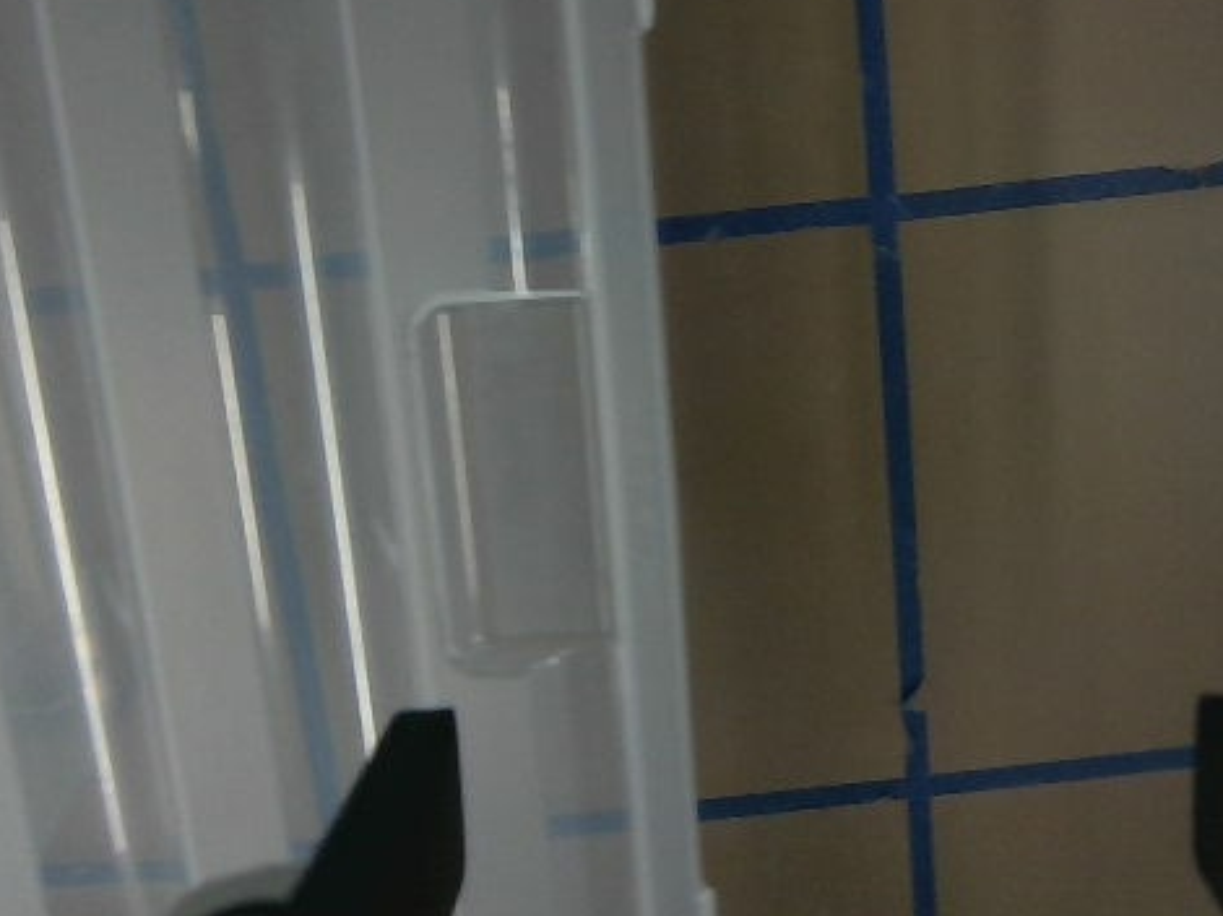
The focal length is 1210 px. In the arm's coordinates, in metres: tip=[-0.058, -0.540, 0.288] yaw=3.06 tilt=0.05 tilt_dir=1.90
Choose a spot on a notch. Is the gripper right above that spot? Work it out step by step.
Notch: pixel (521, 477)
Going straight down, the gripper lands at: (748, 326)
Error right in the image ≈ -0.087 m
Error up in the image ≈ -0.056 m
Image right, in the arm's axes = (cos(yaw), sin(yaw)) = (cos(3.06), sin(3.06)) = (-0.997, 0.082)
Image up, in the arm's axes = (-sin(yaw), cos(yaw)) = (-0.082, -0.997)
Move = error right × image right + error up × image up = -0.087 × (-0.997, 0.082) + (-0.056) × (-0.082, -0.997) = (0.091, 0.049) m
Goal = tip + move = (-0.058, -0.540) + (0.091, 0.049) = (0.033, -0.491) m
Distance to move = √(0.091² + 0.049²) = 0.103 m
Lined up (within 0.02 m)? 0.103 ≥ 0.02, so no
